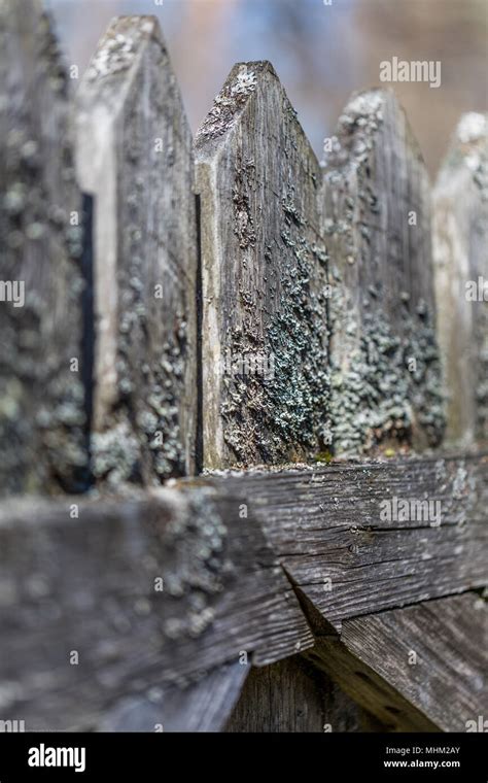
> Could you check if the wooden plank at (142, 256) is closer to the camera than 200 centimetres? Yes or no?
yes
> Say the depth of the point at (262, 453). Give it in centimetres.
approx. 97.4 centimetres
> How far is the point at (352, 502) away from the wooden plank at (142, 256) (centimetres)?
approx. 23.9 centimetres
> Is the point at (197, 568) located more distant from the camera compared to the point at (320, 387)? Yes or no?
no
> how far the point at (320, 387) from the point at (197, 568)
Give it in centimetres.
approx. 21.5 centimetres
